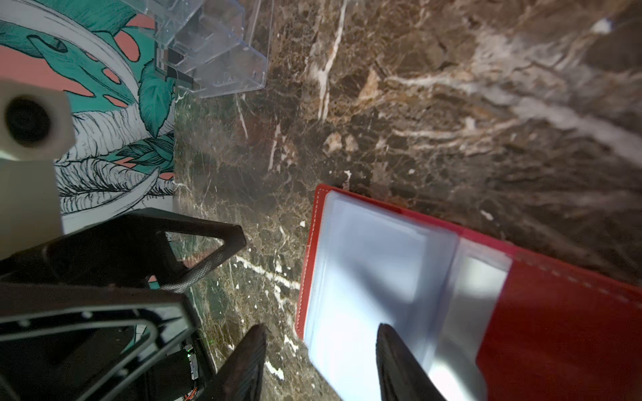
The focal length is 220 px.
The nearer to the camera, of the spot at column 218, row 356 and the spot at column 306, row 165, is the spot at column 306, row 165.
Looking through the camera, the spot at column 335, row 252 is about 0.128 m away.
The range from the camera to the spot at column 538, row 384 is 0.073 m.
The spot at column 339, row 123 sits 0.138 m from the camera.
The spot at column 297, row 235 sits 0.174 m from the camera.
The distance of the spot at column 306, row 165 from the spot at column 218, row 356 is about 0.310 m.
